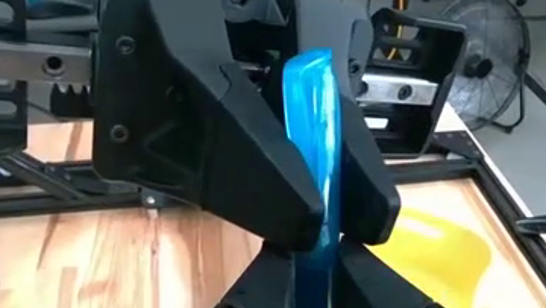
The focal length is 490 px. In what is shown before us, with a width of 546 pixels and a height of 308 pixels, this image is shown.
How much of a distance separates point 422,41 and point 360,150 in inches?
3.84

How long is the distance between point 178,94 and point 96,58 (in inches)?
0.89

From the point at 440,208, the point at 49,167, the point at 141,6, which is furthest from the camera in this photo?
the point at 440,208

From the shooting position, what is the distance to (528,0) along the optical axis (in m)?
3.347

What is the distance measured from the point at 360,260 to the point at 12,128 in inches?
4.49

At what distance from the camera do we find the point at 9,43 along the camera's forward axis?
0.433ft

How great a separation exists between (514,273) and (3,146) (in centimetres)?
53.3

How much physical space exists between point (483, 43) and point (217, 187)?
2.058 m

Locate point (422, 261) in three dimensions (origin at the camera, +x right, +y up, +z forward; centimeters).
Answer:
(15.7, -11.3, 51.2)

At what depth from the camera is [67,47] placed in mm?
135

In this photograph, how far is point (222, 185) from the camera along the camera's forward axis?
112mm

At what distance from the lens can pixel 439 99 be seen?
0.190 metres

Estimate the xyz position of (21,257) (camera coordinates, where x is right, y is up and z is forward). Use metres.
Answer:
(-0.274, -0.113, 0.527)

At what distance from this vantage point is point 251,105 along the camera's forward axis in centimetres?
10.9

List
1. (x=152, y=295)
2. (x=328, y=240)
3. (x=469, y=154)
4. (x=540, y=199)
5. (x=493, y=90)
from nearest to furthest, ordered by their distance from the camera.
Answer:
1. (x=328, y=240)
2. (x=152, y=295)
3. (x=469, y=154)
4. (x=540, y=199)
5. (x=493, y=90)

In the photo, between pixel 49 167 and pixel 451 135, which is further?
pixel 451 135

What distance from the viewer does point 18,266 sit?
518 mm

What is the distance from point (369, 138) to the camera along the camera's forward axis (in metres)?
0.111

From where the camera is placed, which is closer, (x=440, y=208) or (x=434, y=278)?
(x=434, y=278)

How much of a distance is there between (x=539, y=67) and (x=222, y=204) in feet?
9.831

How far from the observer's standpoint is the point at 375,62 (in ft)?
0.604

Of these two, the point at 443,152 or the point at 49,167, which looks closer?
the point at 49,167

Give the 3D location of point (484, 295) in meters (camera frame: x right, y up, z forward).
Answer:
(0.221, -0.148, 0.509)
